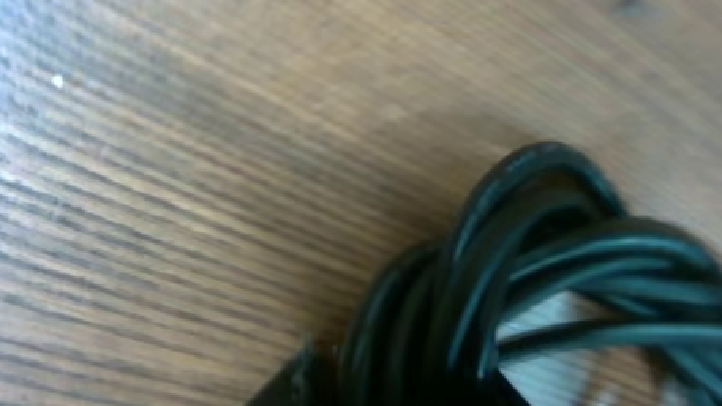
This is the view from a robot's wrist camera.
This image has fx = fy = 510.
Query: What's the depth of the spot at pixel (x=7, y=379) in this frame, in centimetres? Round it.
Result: 9
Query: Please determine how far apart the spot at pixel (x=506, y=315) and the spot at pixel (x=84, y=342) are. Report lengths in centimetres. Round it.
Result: 8
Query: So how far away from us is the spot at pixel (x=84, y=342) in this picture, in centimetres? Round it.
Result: 9
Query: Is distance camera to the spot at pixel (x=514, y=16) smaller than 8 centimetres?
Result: No.
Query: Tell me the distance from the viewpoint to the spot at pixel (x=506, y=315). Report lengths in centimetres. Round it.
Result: 10
